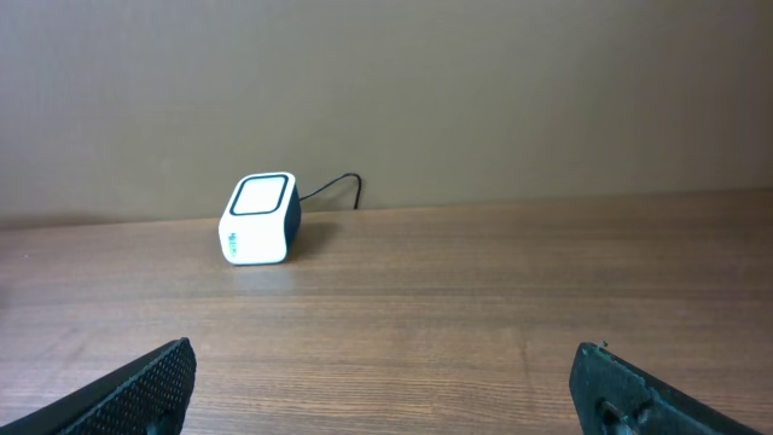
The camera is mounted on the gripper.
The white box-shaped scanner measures 10.4 centimetres across.
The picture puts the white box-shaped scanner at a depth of 50.4 centimetres.
